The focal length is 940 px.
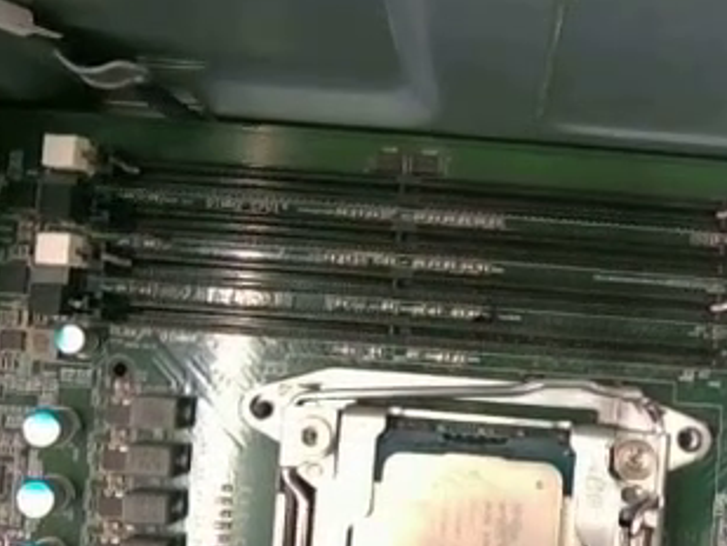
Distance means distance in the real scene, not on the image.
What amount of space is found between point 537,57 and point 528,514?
9.1 cm

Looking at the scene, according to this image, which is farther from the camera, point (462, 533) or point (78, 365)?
point (78, 365)

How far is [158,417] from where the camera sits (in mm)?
203

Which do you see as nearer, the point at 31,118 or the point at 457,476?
the point at 457,476

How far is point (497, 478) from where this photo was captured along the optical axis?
0.19m

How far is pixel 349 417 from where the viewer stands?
19.9cm

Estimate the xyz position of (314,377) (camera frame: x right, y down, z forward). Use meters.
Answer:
(-0.010, 0.023, 0.206)

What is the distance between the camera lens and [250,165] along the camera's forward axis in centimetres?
21.3

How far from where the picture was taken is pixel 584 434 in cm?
19.2

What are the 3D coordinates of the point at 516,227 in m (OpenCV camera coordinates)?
(0.034, -0.010, 0.205)

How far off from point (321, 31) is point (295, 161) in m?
0.05

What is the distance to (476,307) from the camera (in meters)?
0.20

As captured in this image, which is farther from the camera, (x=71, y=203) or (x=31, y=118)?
(x=31, y=118)

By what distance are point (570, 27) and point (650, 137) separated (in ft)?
0.19

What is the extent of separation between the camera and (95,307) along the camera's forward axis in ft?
0.66

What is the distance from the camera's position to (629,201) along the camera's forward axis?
0.659 ft

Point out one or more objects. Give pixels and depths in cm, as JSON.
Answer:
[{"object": "cpu cover", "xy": [645, 502], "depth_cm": 18.9}]

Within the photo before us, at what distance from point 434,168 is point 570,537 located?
0.09 m
